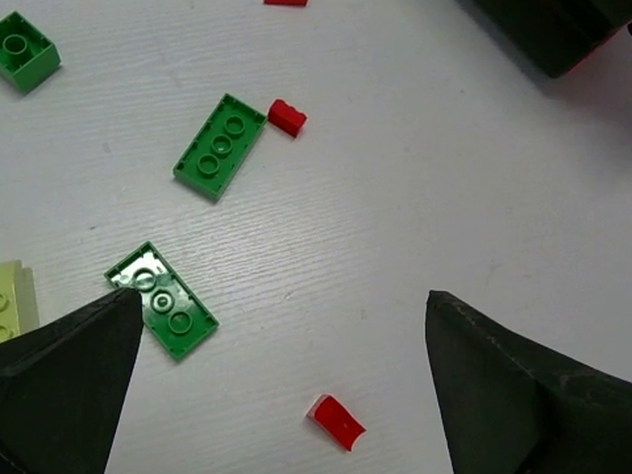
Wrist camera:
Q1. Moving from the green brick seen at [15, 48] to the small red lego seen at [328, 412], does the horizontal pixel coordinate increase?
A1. yes

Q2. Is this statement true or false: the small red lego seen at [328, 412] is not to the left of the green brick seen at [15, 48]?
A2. true

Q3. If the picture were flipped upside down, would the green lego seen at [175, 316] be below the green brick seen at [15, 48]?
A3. no

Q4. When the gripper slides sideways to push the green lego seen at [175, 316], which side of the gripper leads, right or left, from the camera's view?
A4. left

